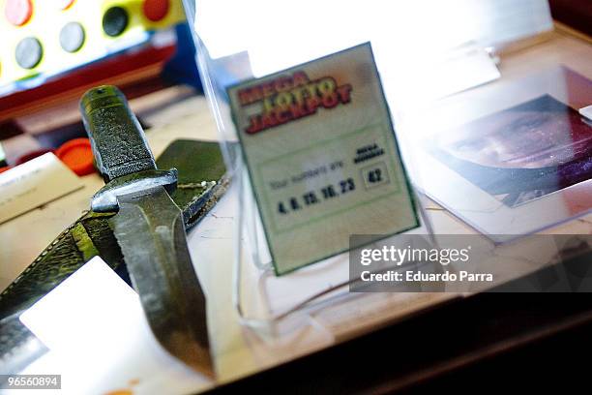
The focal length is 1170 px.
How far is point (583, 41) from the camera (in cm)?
100.2
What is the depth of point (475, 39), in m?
0.956
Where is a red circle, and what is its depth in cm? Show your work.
Position in the image: (77, 156)
Opposite edges: (64, 143), (94, 170)
Size in pixels = √((94 − 64)² + (170 − 143)²) = 40 px
Physical size ≈ 3.4 cm
Distance = focal length × physical size ÷ size in pixels = 1170 × 3.4 ÷ 40 = 99.5 cm
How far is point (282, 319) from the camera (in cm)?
76.7
